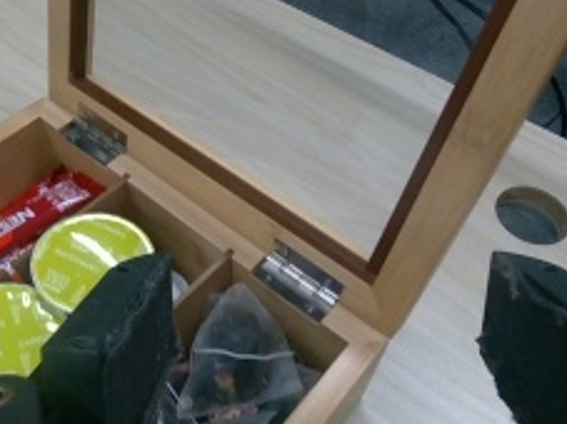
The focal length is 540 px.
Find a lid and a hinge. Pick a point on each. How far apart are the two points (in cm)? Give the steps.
Lid: pixel (353, 148), depth ≈ 21.8 cm
Hinge: pixel (288, 270), depth ≈ 24.3 cm
Offset across the image ≈ 5.6 cm
Depth offset = 24.3 - 21.8 = 2.5 cm
Total distance = sqrt(offset across the image^2 + depth offset^2) = sqrt(5.6^2 + 2.5^2) = 6.1 cm
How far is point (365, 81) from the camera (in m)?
0.207
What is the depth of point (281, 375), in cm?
23.1
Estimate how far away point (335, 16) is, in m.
0.217
